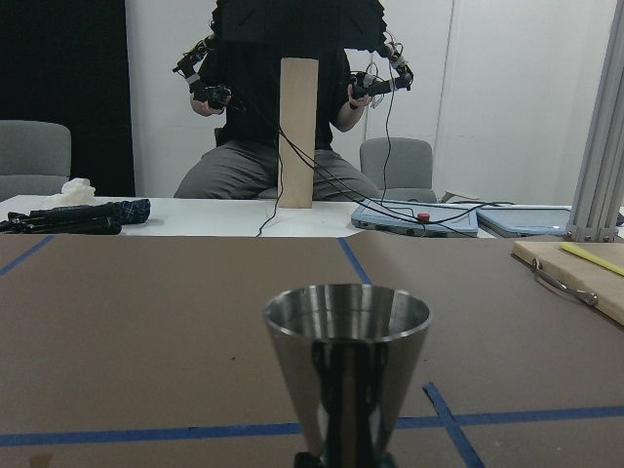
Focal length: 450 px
**Compute the depth difference, pixel (157, 113) minus pixel (214, 352). Use mm. Return JSON.**
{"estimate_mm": 1961}

**How much farther off is pixel (303, 139) than pixel (503, 418), in mm? Return JSON.**
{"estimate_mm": 930}

**From where this photo was taken, how far away is pixel (164, 217), in mm? Return JSON.**
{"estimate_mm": 1108}

**Compared with pixel (166, 388), is pixel (406, 210) closer to the camera? Return JSON.**
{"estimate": false}

